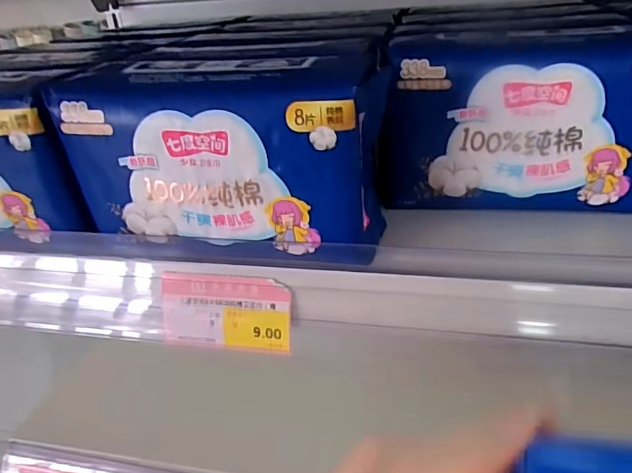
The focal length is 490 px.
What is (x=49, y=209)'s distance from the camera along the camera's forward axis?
0.26 meters

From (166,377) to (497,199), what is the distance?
473mm

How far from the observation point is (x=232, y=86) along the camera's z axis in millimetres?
204

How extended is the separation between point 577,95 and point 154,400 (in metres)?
0.54

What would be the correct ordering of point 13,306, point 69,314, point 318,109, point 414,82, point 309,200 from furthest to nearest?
point 69,314 → point 13,306 → point 414,82 → point 309,200 → point 318,109

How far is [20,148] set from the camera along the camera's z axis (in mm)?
237

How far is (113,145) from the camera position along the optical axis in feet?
0.72

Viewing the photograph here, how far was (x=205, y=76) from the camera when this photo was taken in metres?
0.21

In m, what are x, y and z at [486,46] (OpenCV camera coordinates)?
(0.083, -0.092, 0.240)

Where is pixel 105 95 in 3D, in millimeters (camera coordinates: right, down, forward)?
(-93, -62, 218)

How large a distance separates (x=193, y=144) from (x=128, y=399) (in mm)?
440

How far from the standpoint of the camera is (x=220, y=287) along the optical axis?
0.824 feet

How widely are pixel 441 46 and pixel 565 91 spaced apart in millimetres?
62

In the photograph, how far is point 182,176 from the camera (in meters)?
0.22

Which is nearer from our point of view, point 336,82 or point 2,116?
point 336,82

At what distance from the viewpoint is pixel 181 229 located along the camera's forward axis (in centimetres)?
23.8

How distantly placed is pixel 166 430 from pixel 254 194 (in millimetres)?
476

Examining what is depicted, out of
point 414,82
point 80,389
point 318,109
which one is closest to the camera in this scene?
point 318,109

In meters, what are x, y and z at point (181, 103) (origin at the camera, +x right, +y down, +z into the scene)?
(-0.056, -0.055, 0.205)

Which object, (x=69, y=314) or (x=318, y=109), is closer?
(x=318, y=109)

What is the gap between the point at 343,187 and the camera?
0.689ft

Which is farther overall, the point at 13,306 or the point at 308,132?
the point at 13,306

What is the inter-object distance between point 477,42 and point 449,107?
0.04 meters
